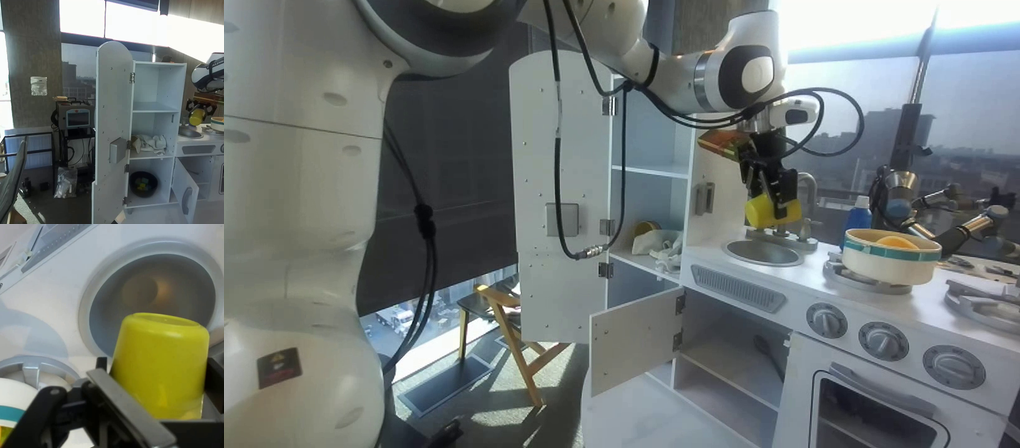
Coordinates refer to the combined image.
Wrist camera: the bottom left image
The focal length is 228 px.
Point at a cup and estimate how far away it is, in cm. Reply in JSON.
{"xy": [161, 360], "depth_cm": 11.9}
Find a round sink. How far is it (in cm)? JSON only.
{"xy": [183, 283], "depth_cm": 24.4}
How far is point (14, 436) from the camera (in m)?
0.079
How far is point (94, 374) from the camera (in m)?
0.121
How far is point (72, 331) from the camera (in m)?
0.249
